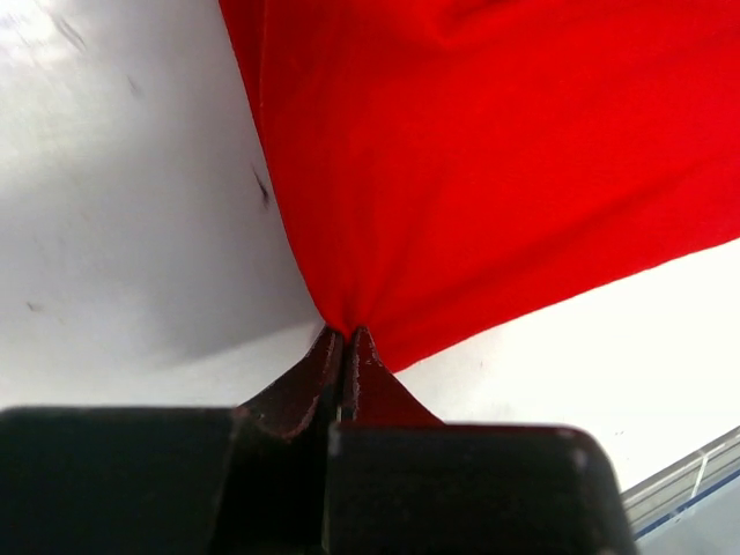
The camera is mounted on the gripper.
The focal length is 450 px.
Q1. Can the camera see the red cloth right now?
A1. yes

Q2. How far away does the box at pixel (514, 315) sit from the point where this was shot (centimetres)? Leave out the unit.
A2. not in view

